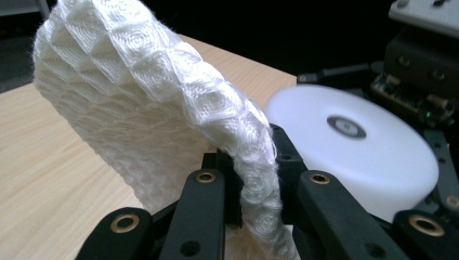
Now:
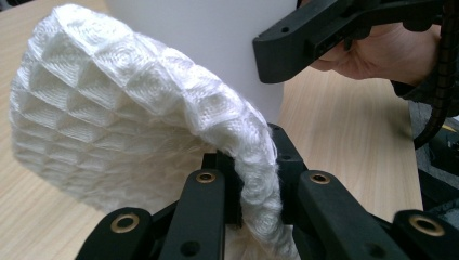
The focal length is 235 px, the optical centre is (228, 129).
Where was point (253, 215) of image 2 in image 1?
moved
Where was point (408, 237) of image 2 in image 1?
on the gripper
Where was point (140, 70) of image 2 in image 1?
moved
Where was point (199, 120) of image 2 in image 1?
moved
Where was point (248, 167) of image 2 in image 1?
moved
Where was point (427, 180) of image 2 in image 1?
out of view
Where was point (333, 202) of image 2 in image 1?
on the gripper
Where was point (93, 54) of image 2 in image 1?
moved
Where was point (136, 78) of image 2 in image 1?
moved
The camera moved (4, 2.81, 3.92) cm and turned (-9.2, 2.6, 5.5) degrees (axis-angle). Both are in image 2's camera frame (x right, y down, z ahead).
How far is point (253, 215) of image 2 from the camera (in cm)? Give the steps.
In image 1: it moved, so can't triangulate
Estimated depth ≈ 7.7 cm
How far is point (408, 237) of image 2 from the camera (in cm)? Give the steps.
In image 1: it moves with the camera, so can't triangulate
Estimated depth ≈ 5.4 cm
